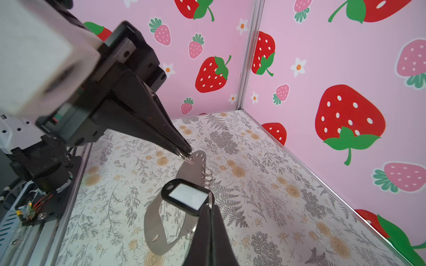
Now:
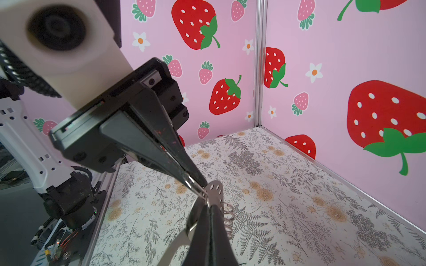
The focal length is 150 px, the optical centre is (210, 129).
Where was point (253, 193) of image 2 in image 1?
[228, 169]
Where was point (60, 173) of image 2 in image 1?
[28, 136]
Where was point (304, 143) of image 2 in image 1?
[277, 131]
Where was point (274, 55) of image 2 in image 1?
[266, 42]
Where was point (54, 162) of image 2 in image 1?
[20, 122]
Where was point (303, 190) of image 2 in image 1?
[270, 170]
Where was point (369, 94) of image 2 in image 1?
[338, 96]
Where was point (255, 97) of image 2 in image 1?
[241, 80]
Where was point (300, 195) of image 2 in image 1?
[268, 174]
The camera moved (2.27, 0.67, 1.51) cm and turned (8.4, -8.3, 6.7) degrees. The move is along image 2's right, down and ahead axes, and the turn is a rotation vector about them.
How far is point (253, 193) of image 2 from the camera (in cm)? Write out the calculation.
Match in image 1: (228, 169)
Lens distortion: small
With the camera's turn undone = (228, 169) rotated by (-8.4, 8.3, -6.7) degrees = (259, 191)
Disparity in x = 259 - 253 = 6 px, too small to triangulate
Estimated depth ≈ 45.8 cm
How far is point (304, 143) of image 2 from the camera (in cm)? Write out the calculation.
Match in image 1: (277, 131)
Lens distortion: small
With the camera's turn undone = (277, 131) rotated by (-8.4, 8.3, -6.7) degrees = (307, 144)
Disparity in x = 307 - 304 = 3 px, too small to triangulate
Estimated depth ≈ 61.4 cm
